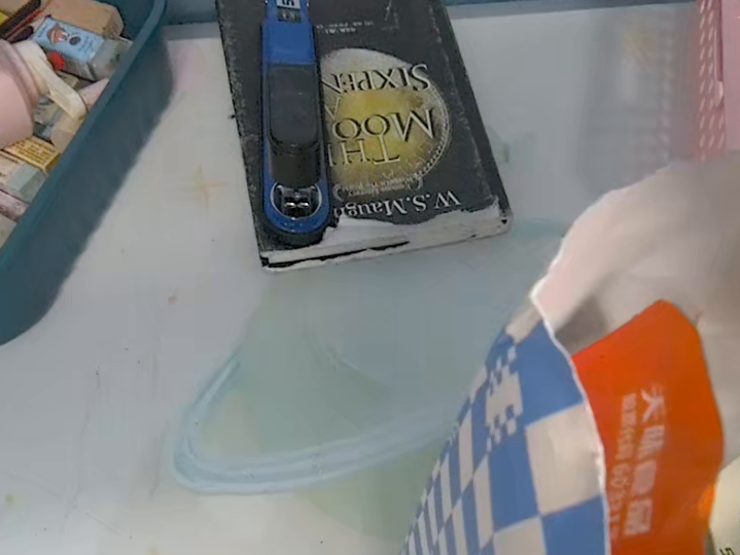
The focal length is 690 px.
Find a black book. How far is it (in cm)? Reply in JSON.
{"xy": [412, 168], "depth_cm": 41.5}
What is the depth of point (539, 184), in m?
0.45
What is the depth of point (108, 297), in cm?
38.1
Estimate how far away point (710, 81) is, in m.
0.45
